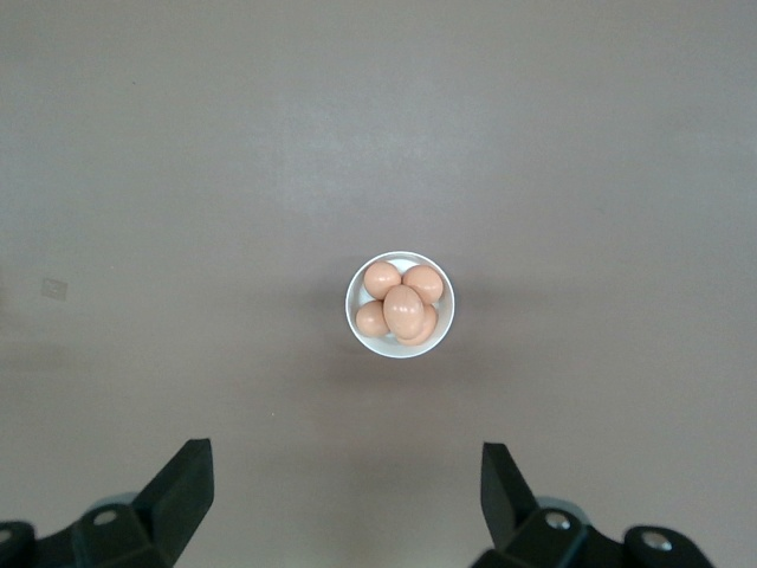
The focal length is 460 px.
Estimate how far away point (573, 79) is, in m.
0.51
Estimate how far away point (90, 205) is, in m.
0.53
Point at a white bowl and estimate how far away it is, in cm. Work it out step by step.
Position in the image: (385, 346)
Edges: (345, 304), (453, 304)
Size in the image = 453 - 345 = 108 px
Physical size ≈ 11.9 cm
Depth = focal length · physical size / size in the image = 460 · 11.9 / 108 = 50.7 cm
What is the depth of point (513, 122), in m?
0.51
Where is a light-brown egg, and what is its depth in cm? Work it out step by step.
Position in the image: (421, 278)
Edges: (411, 269), (440, 296)
Size in the image = √((440 - 411)² + (296 - 269)²) = 40 px
Physical size ≈ 4.4 cm
Depth = focal length · physical size / size in the image = 460 · 4.4 / 40 = 50.6 cm
